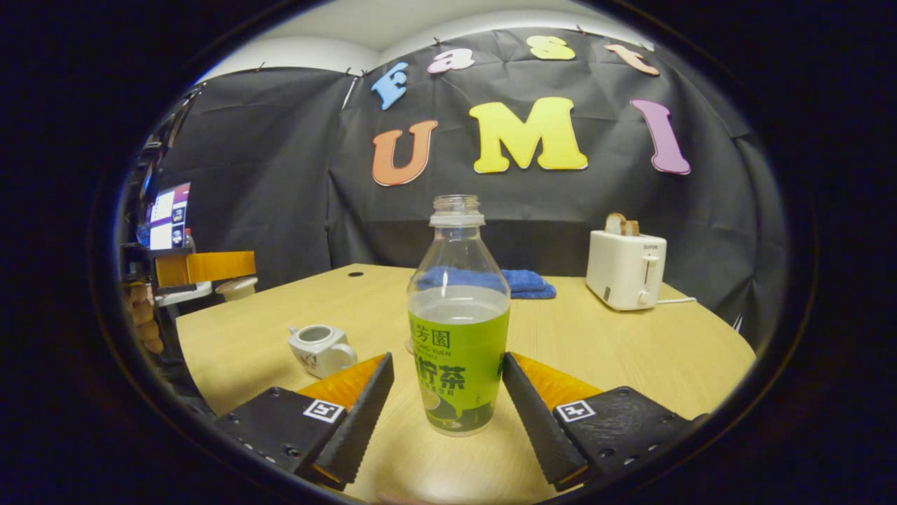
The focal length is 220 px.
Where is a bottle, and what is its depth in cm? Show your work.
Position in the image: (459, 292)
Edge pixels: (409, 315), (509, 315)
Size in pixels = 509 - 409 = 100 px
Physical size ≈ 5.8 cm
Distance = focal length * physical size / size in pixels = 220 * 5.8 / 100 = 12.8 cm
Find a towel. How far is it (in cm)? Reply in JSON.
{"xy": [528, 285], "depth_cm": 49.6}
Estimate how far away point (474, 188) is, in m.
0.70
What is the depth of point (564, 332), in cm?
30.9
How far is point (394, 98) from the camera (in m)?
0.84
